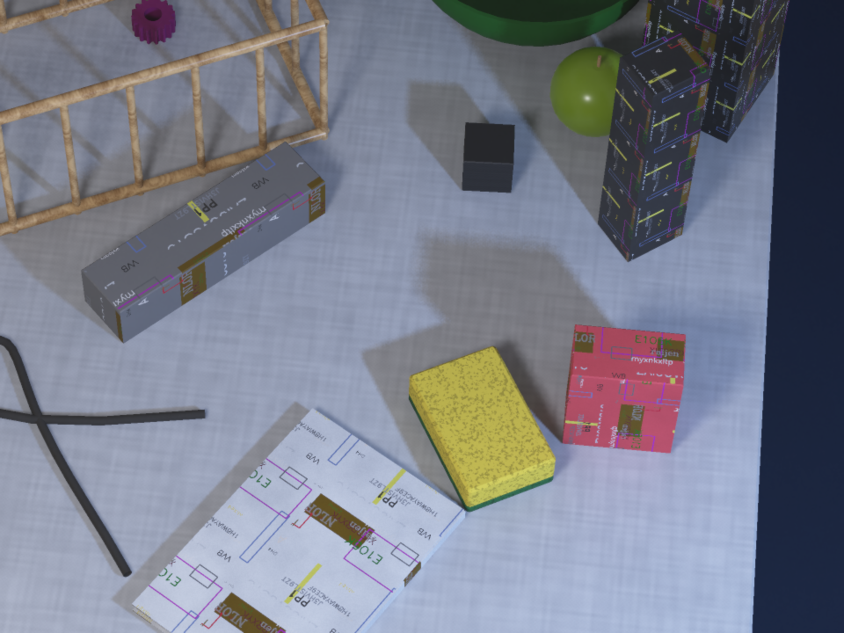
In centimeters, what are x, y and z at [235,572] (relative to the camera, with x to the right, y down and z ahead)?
(-11.9, 16.4, 180.0)

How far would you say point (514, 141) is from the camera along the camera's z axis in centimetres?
200.6

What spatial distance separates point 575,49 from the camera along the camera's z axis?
6.735 ft

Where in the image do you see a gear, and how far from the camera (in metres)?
(153, 21), 2.038 metres

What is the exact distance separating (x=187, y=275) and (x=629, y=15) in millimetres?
405

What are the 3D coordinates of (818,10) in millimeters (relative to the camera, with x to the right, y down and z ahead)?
(423, -326, 3006)

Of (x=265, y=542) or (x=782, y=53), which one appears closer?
(x=265, y=542)

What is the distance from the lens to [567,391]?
1.86m

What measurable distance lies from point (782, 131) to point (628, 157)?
107.6 centimetres

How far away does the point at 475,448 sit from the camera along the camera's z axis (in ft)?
6.01

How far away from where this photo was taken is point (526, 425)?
184.4 cm

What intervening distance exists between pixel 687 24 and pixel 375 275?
0.28m

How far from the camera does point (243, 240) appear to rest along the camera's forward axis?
75.44 inches

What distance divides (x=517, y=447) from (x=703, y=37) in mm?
322

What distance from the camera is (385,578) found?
1.80m

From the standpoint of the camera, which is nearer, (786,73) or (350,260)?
(350,260)

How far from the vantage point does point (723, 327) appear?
1923 mm

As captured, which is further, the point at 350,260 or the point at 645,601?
the point at 350,260
